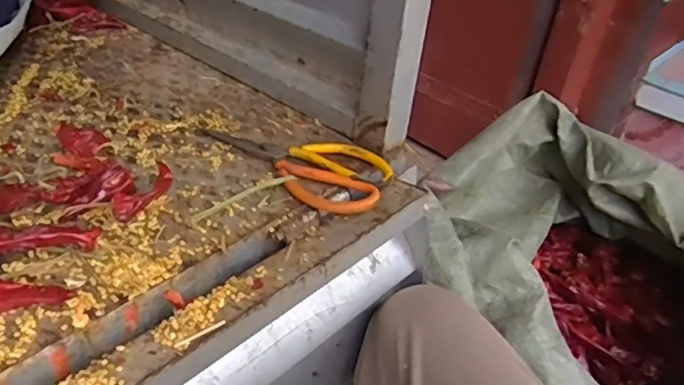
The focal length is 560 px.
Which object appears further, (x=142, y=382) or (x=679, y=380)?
(x=679, y=380)

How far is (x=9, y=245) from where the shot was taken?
368mm

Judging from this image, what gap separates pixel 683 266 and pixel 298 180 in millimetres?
685

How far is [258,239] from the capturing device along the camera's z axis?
18.04 inches

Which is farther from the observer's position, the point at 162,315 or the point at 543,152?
the point at 543,152

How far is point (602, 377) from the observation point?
794 millimetres

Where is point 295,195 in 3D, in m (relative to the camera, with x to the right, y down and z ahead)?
(-0.041, 0.002, 0.491)

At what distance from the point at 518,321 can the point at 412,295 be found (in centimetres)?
17.7

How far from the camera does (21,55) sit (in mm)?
691

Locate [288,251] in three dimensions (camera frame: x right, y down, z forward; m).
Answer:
(-0.044, 0.047, 0.456)

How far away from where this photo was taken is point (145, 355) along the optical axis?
35.5 centimetres

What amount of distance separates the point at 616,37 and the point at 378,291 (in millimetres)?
899

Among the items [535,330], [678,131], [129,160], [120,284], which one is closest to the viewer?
[120,284]

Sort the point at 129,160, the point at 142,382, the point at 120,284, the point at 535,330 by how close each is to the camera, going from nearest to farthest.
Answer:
the point at 142,382 → the point at 120,284 → the point at 129,160 → the point at 535,330

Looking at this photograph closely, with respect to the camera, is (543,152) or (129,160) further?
(543,152)

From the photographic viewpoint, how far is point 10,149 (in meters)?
0.508

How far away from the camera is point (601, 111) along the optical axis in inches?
51.53

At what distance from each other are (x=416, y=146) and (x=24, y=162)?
1.199m

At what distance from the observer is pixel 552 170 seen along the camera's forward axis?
3.024 feet

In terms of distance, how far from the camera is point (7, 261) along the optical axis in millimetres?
394

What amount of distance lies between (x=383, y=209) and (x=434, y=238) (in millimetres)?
174

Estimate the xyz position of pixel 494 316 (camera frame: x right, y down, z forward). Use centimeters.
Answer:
(17.3, 14.2, 66.7)

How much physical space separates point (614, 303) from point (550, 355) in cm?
26.3
